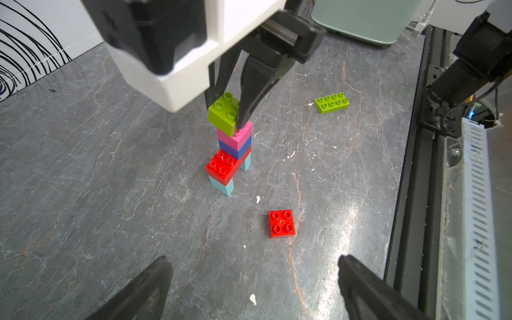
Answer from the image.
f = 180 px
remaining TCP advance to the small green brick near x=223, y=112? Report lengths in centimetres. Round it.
12 centimetres.
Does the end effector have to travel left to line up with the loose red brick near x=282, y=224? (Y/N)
N.
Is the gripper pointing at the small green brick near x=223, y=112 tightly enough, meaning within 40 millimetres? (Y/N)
N.
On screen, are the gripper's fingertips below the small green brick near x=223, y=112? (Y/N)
Y.
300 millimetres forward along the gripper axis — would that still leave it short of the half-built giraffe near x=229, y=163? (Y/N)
N.
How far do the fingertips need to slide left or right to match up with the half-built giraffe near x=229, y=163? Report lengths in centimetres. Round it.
Left by 3 centimetres.
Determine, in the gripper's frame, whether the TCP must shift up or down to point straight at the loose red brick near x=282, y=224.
Down.
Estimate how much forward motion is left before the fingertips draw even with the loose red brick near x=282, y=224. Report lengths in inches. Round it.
5 inches.
